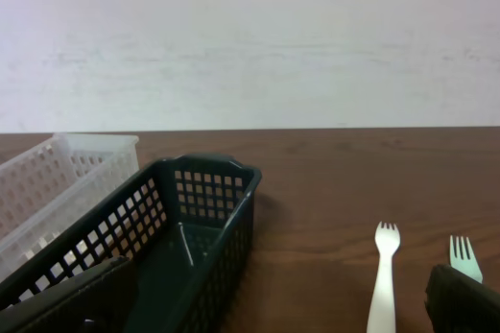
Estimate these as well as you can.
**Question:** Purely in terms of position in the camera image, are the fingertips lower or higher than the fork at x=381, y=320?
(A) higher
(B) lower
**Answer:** A

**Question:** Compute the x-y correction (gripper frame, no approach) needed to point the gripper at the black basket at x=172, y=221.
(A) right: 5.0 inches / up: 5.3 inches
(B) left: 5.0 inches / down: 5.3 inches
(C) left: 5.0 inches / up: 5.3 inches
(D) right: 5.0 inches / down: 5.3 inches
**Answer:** B

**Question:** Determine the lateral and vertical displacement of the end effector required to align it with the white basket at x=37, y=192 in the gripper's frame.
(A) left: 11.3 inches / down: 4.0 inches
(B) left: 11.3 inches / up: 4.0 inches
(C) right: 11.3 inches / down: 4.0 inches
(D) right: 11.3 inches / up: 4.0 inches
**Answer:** A

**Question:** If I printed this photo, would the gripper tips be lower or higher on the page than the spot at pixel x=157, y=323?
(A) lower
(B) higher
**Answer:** B

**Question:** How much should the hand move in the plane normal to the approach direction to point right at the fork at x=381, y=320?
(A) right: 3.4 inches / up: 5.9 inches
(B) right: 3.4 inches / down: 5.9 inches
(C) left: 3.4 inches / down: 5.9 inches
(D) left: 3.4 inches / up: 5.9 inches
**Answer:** B

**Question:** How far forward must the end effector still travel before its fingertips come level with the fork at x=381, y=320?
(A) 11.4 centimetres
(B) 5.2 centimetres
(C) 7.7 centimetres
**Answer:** A

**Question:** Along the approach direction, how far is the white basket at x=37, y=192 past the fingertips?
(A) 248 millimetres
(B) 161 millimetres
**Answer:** A

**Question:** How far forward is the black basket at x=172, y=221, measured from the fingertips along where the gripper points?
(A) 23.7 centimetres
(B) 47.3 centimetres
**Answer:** A

